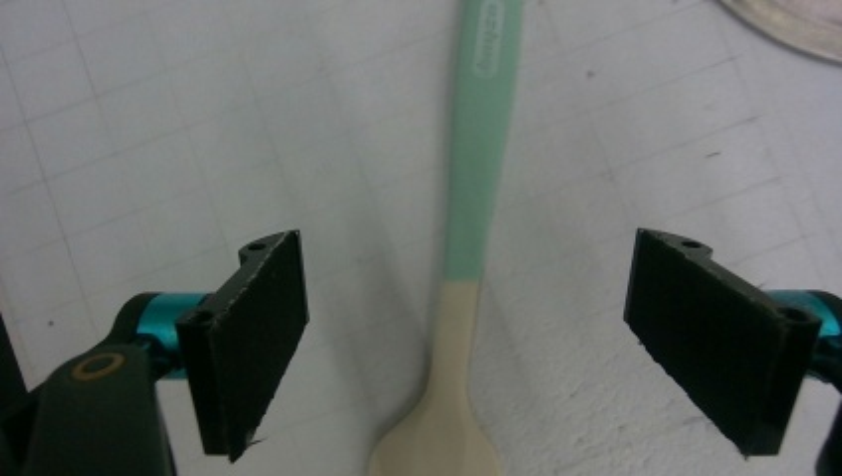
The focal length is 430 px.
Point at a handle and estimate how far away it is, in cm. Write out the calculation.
Position in the image: (489, 42)
Edge pixels: (453, 136), (505, 142)
Size in the image = sqrt((505 - 453)**2 + (142 - 136)**2) = 52 px
Actual size ~ 1.6 cm
Depth = focal length * actual size / size in the image = 430 * 1.6 / 52 = 13.2 cm
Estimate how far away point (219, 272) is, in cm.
13.2
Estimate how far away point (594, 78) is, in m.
0.13
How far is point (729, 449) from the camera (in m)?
0.13
